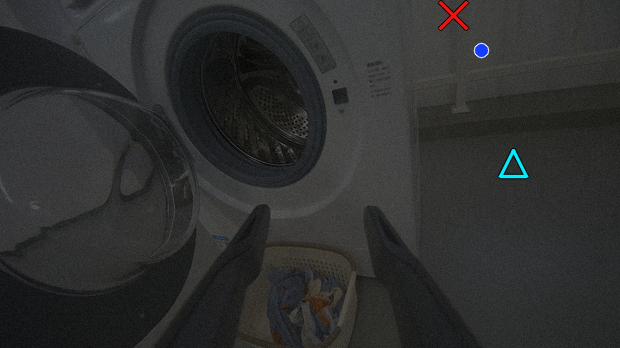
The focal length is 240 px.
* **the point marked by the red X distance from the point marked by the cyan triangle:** 57.0cm
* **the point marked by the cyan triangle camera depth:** 78.8cm
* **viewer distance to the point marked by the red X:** 83.9cm
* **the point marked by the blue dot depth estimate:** 90.4cm
